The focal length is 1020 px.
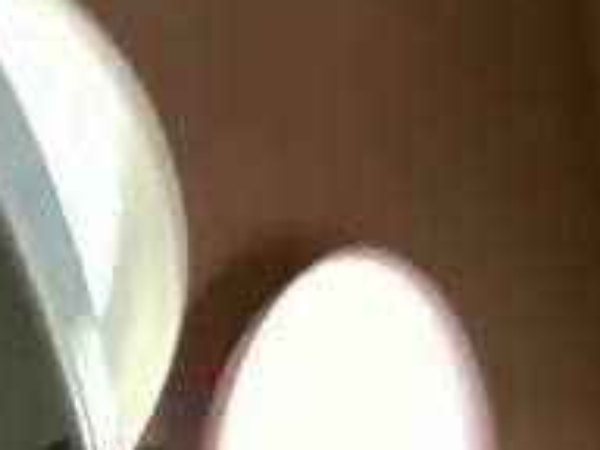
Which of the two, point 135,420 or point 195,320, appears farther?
point 195,320

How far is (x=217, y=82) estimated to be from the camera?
17.90 inches

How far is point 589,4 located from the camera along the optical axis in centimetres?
82.9

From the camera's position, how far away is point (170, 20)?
0.44 m

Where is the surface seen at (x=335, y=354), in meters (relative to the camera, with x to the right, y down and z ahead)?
(0.014, 0.059, 0.486)

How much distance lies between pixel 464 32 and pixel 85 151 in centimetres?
35.4

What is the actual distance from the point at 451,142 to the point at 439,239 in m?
0.07

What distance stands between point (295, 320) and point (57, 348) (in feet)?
1.20

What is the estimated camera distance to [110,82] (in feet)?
1.24

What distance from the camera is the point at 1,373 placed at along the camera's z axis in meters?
0.10

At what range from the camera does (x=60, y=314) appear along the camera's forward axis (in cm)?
9.7

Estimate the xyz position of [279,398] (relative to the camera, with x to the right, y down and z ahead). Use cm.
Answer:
(-1.1, 7.3, 44.7)

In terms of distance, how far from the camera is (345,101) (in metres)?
0.53

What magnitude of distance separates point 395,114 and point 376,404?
160mm

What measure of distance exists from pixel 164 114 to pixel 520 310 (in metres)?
0.30

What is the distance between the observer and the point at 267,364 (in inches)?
17.42

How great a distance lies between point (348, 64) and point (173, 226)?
186 mm

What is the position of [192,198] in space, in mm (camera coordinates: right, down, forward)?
(-46, -11, 428)

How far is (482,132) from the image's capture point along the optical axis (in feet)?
2.13
